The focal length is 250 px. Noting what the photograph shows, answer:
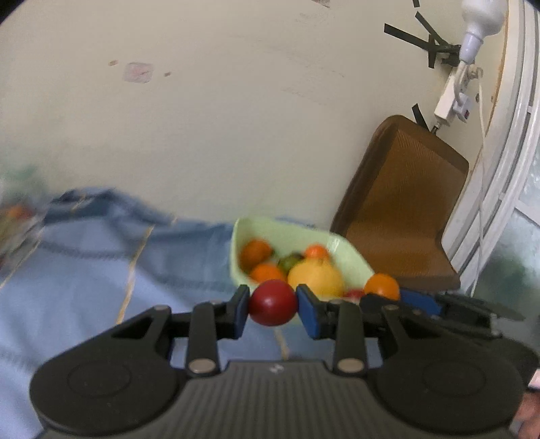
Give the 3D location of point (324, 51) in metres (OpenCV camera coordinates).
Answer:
(0.066, -0.248, 0.278)

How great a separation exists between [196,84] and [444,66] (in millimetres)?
458

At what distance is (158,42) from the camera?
8.41 inches

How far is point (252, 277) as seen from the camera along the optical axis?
265 millimetres

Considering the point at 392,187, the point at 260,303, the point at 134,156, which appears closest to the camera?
the point at 260,303

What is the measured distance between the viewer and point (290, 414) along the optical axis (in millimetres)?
41

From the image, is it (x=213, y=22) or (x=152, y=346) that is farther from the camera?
(x=213, y=22)

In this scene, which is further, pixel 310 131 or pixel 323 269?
pixel 310 131

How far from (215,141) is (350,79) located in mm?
217

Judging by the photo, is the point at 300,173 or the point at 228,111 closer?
the point at 228,111

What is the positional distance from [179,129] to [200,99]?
47 millimetres

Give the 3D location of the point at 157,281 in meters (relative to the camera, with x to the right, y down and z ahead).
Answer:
(-0.125, 0.053, 0.241)

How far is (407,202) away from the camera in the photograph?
44.6cm

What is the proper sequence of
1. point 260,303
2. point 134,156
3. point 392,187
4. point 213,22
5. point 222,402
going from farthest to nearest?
1. point 392,187
2. point 134,156
3. point 213,22
4. point 260,303
5. point 222,402

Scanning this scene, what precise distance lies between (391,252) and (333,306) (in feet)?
1.386

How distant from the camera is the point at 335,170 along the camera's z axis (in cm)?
38.9

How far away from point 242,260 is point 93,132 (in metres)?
0.263

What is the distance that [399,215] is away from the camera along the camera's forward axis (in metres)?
0.461

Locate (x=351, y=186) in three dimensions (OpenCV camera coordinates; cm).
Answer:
(12.4, -7.3, 39.9)

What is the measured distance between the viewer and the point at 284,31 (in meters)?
0.250

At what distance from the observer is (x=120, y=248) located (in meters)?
0.251

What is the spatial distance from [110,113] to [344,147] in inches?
13.53

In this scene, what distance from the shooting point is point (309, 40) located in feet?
0.870
